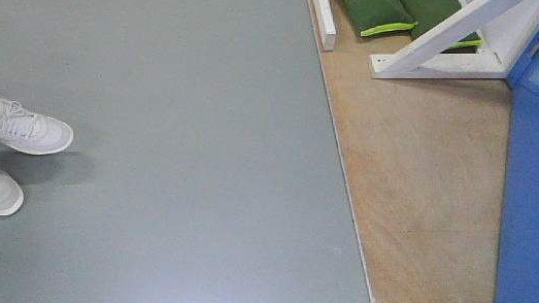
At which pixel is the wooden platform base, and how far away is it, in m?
(427, 155), 1.474 m
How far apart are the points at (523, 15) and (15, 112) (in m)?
1.458
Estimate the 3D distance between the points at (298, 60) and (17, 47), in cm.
97.9
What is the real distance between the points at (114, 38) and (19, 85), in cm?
35.7
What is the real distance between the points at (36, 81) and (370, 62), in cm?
110.3
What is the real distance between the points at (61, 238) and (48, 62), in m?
0.643
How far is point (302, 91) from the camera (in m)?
1.630
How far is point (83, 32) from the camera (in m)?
1.812
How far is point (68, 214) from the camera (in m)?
1.389
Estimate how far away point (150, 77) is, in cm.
167.5
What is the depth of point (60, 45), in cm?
177.3
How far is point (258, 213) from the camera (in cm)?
136.6
